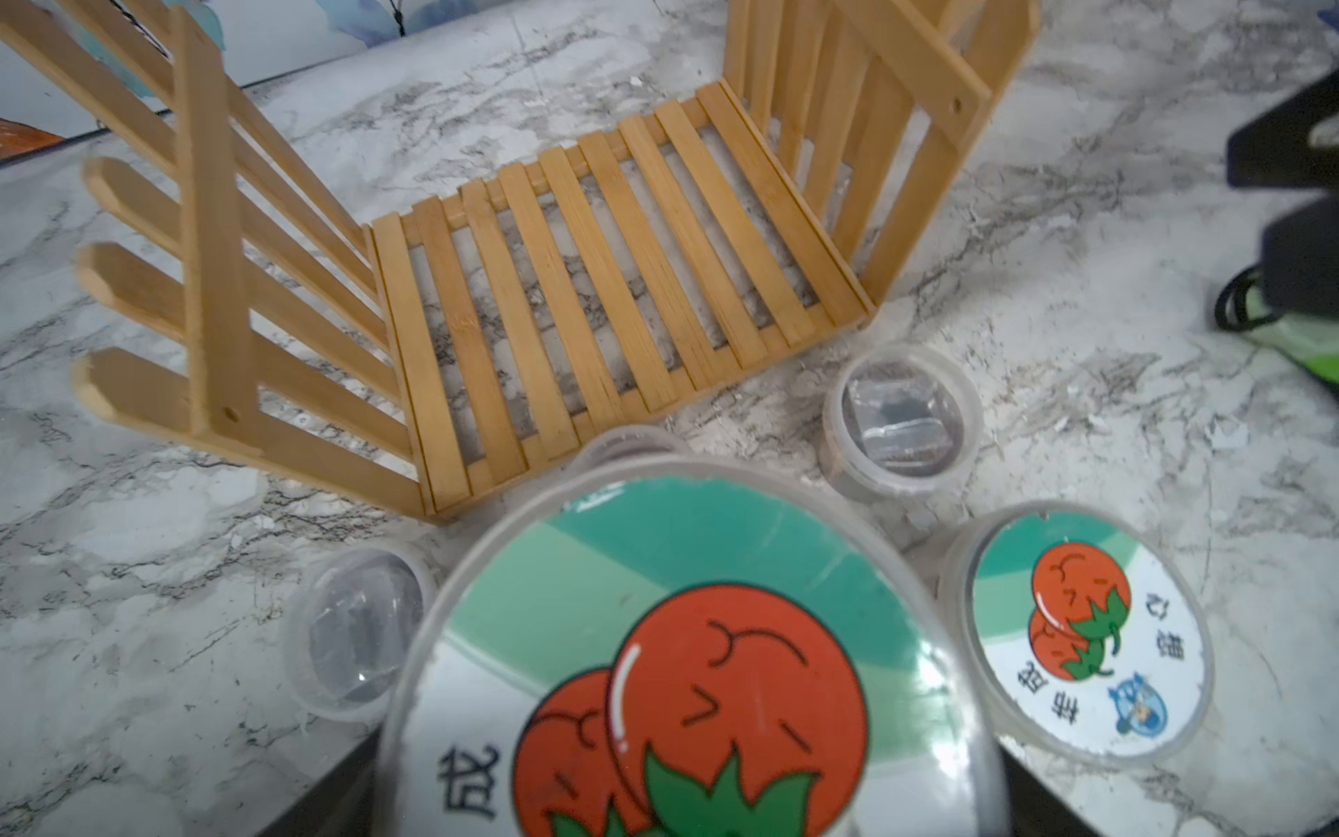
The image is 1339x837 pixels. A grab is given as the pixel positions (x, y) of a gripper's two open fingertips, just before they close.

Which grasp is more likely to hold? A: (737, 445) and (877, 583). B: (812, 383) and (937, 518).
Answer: B

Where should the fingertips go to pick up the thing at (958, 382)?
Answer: [[818, 376], [948, 509]]

